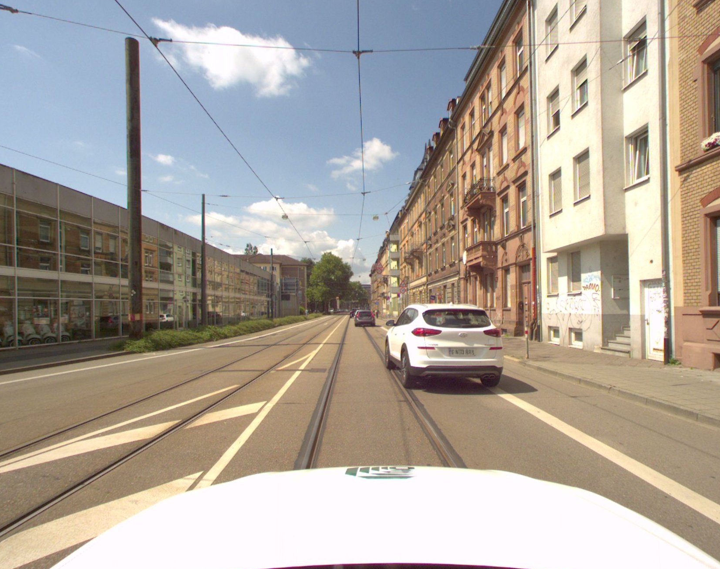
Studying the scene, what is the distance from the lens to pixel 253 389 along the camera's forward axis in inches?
314

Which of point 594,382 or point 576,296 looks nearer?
point 594,382

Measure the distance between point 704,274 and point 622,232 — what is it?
2.89 metres

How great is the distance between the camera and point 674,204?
9.91 metres

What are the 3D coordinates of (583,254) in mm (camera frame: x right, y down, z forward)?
(7429, -964, 13865)

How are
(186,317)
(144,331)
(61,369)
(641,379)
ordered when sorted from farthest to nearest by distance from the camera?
(186,317)
(144,331)
(61,369)
(641,379)

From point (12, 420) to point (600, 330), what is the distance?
46.2ft

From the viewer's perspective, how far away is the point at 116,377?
33.0 ft

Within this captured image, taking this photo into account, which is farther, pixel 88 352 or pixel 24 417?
pixel 88 352

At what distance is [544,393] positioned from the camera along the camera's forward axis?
24.3ft

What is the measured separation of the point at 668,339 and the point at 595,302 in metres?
3.34

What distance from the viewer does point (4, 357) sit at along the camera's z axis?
14063 millimetres

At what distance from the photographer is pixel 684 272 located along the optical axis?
957 cm

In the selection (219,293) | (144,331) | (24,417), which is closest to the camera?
(24,417)

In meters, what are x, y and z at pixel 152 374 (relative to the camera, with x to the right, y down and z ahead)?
(-4.94, 2.16, 10.25)

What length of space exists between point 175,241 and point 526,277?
23.1 meters

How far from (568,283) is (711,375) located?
23.2 feet

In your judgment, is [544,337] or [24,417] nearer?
[24,417]

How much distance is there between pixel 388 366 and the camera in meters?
10.5

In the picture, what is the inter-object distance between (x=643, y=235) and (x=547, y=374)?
4776mm

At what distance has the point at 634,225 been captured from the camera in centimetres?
1138

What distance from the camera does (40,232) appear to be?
77.7 ft

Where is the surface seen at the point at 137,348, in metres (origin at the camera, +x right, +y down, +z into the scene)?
(-8.60, 2.50, 16.71)
